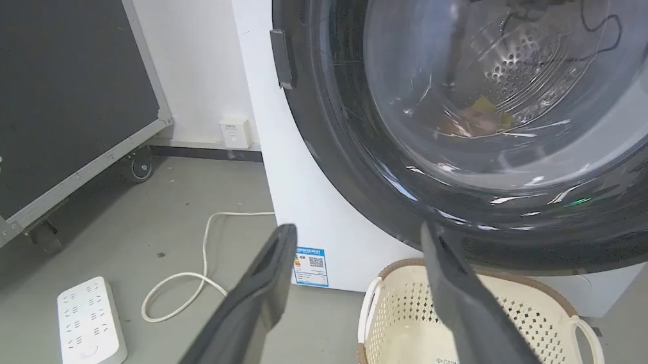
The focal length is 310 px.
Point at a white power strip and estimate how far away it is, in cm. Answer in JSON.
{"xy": [93, 347], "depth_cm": 55.6}
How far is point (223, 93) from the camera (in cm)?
103.1
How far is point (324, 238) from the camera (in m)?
0.559
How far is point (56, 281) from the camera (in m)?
0.723
